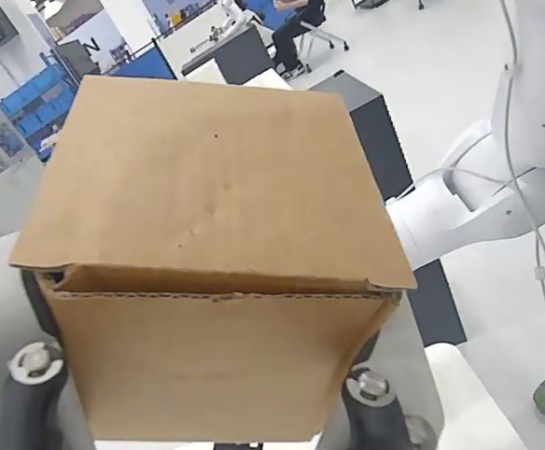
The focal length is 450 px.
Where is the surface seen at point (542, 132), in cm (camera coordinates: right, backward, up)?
(23.0, -42.0, 7.8)

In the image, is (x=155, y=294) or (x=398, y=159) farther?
(x=398, y=159)

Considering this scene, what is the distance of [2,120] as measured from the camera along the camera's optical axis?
238.63 inches

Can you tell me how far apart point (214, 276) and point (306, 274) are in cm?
1.9

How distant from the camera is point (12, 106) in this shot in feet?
21.668

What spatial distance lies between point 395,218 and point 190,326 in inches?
18.17

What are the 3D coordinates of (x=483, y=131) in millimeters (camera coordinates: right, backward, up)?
(216, -501, 95)

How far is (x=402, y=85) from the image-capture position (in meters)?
3.691

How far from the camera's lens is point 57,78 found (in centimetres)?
676.3

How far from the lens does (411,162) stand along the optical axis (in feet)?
8.825

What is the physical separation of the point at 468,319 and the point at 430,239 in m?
1.261

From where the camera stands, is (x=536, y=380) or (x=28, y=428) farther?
(x=536, y=380)

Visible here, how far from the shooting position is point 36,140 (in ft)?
22.324

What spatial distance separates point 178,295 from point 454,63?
3.897 m

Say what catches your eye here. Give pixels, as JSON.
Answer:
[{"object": "carton", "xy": [211, 214]}]

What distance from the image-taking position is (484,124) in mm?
502

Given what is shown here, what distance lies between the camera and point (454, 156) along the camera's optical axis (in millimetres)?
524
